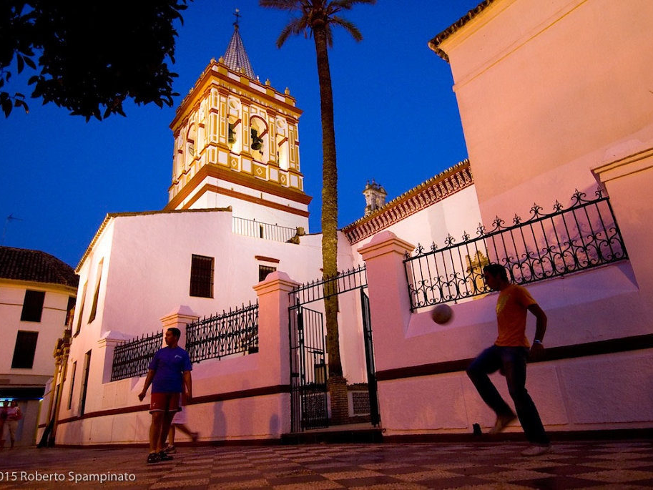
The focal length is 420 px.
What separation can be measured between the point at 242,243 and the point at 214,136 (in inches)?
389

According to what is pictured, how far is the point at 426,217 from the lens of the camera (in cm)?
1641

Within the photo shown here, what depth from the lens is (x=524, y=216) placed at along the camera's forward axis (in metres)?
8.72

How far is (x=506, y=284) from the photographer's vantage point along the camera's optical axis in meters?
3.80

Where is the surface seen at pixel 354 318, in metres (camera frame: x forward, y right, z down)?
(17.70, 1.20, 3.13)

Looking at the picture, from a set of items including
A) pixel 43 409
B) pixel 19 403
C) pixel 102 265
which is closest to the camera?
pixel 102 265

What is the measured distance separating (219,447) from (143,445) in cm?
307

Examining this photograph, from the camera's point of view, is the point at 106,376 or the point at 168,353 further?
the point at 106,376

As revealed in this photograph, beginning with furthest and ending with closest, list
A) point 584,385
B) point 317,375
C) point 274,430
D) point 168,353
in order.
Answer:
point 317,375 > point 274,430 > point 168,353 > point 584,385

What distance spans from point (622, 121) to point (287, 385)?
7.88 meters

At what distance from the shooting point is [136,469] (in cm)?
450

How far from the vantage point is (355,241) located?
19996mm

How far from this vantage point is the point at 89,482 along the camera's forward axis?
3498 millimetres

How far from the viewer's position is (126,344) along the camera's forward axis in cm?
1187

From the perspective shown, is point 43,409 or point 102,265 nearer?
point 102,265

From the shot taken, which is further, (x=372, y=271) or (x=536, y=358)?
(x=372, y=271)

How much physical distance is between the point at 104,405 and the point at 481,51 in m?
13.7

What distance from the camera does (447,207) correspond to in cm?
1553

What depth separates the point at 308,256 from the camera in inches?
741

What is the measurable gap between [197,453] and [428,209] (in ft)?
40.8

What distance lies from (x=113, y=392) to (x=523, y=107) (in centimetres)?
1251

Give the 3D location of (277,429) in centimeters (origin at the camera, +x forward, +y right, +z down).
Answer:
(706, -81, 311)

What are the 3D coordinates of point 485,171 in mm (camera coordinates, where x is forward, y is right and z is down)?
(9791, 3775, -1749)
